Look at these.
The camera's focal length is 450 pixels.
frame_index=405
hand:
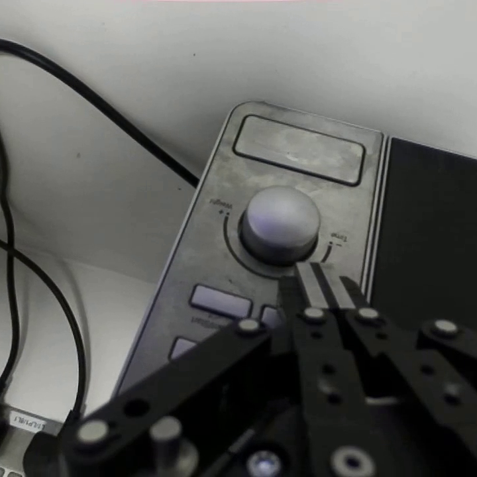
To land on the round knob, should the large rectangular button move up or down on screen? up
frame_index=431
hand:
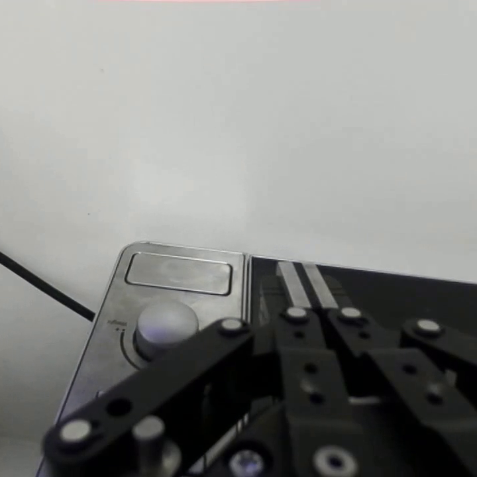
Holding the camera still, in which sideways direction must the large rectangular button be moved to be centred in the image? right
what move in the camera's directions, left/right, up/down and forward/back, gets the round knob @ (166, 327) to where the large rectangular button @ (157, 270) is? left 0.9 cm, up 2.4 cm and forward 4.7 cm
